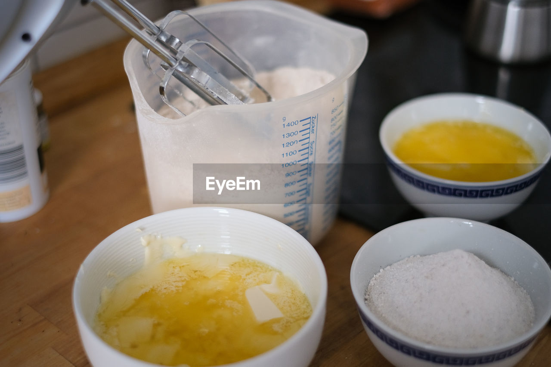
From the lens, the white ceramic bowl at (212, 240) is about 22 inches away.
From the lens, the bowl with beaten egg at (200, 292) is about 21 inches away.
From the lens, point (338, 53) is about 24 inches away.
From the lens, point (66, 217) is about 25 inches away.
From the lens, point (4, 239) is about 24 inches away.
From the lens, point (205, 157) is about 21 inches away.
